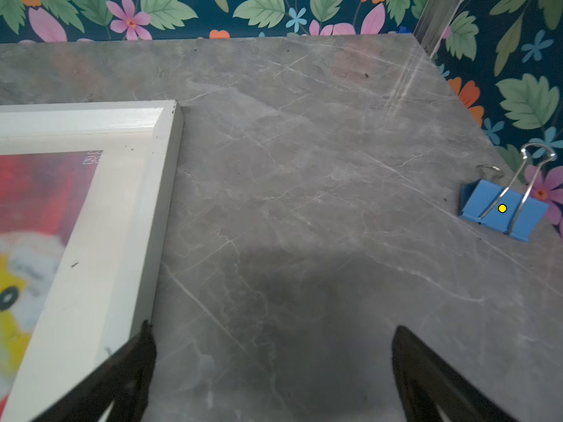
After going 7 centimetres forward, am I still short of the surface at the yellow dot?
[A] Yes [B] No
[A]
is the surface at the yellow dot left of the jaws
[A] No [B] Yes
[A]
